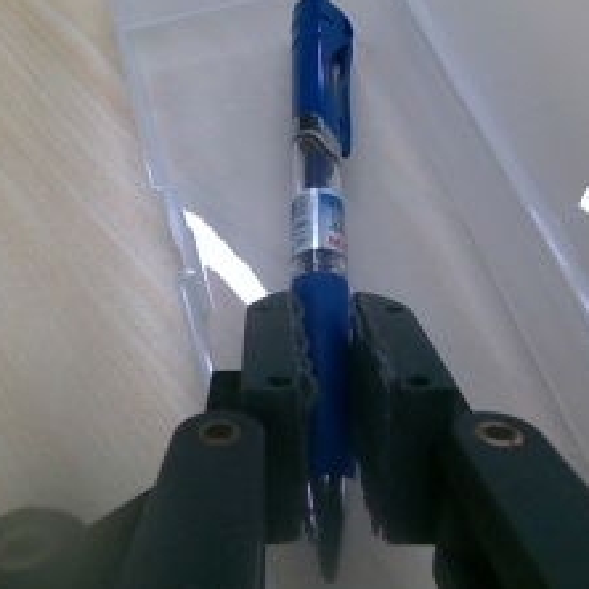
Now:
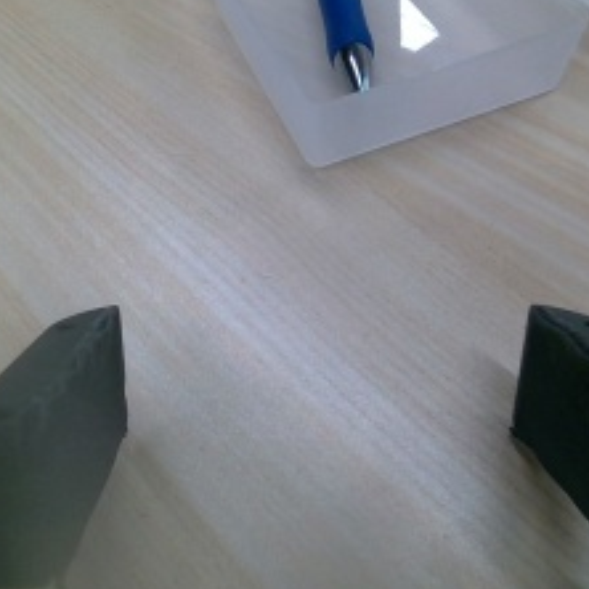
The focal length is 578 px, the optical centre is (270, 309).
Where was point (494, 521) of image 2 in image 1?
out of view
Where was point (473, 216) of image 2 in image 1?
out of view
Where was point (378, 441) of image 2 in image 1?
out of view
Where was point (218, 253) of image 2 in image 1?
out of view
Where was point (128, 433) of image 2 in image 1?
out of view
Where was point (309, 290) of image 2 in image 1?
out of view
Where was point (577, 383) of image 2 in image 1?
on the gripper
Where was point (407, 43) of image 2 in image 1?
hidden
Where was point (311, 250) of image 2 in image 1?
out of view
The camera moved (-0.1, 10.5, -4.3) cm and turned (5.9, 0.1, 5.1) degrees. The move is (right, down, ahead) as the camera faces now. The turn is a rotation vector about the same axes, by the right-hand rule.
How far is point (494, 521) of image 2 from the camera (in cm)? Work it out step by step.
Match in image 1: out of view, so can't triangulate
Estimated depth ≈ 9.7 cm
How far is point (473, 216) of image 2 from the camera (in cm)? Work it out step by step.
Match in image 1: out of view, so can't triangulate
Estimated depth ≈ 12.9 cm
